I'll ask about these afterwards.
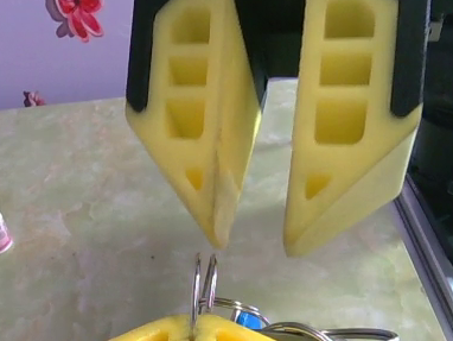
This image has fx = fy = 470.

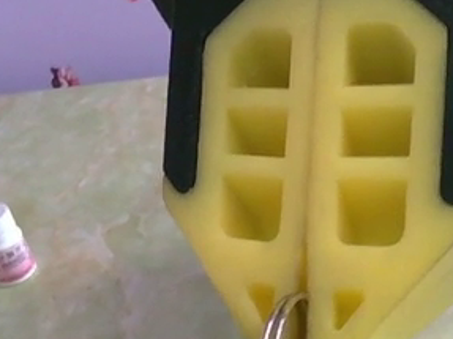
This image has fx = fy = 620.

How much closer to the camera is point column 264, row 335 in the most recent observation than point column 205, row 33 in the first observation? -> 3 centimetres
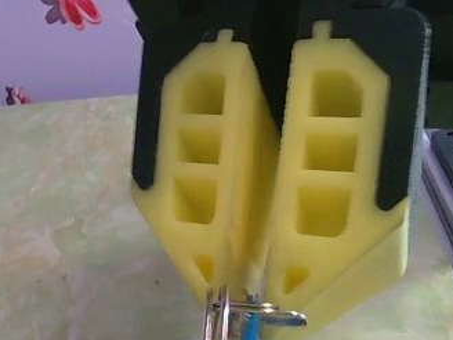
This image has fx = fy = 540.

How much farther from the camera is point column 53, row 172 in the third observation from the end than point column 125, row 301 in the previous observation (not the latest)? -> 13 centimetres
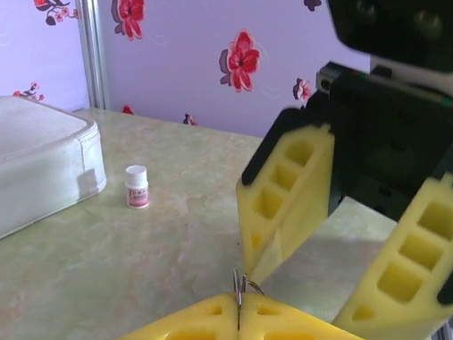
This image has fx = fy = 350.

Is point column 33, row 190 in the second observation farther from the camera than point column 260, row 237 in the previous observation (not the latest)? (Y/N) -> Y
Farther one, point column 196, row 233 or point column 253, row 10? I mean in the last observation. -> point column 253, row 10
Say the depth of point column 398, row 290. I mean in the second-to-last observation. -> 35 centimetres
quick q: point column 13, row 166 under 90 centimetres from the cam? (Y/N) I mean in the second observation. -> Y
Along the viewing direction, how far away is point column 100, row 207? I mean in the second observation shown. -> 49 centimetres
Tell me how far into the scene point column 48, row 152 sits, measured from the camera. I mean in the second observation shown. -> 59 centimetres
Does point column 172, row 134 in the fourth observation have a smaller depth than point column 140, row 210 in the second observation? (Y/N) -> N
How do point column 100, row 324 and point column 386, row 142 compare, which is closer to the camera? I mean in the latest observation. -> point column 386, row 142
